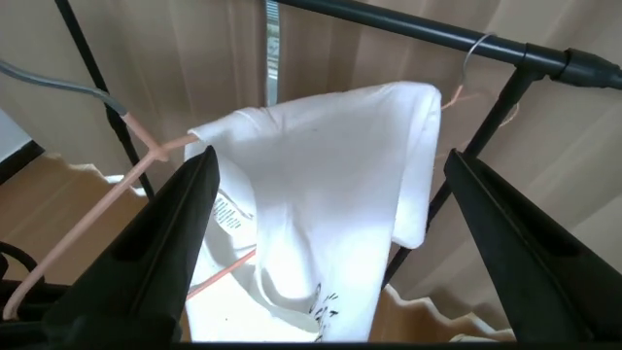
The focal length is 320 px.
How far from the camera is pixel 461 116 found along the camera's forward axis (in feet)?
2.10

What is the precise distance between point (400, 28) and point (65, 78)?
3.589 feet

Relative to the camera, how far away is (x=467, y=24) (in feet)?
1.69

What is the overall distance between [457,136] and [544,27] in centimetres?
24.8

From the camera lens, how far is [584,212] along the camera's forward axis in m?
0.71

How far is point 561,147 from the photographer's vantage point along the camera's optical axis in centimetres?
62.0

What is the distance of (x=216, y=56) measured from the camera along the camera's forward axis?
749 millimetres

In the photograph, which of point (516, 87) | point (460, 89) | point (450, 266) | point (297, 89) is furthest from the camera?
point (450, 266)

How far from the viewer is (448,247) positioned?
995mm

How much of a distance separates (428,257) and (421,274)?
0.14 meters

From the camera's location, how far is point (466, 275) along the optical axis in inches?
42.30

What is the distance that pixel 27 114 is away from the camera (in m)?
1.24

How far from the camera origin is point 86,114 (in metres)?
1.10

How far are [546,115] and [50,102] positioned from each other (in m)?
1.49

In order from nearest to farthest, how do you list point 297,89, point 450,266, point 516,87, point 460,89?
1. point 516,87
2. point 460,89
3. point 297,89
4. point 450,266

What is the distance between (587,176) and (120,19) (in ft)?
3.66

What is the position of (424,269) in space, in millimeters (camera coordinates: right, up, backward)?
(418, -349, -1140)

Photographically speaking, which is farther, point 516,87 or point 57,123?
point 57,123

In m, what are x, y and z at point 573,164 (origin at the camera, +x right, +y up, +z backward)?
(0.543, 0.019, -0.637)

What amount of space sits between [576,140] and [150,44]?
97.0 cm

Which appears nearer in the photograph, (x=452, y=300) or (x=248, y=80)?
(x=248, y=80)

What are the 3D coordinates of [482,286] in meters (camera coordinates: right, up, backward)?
(0.607, -0.394, -1.092)

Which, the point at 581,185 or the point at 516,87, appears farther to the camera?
the point at 581,185
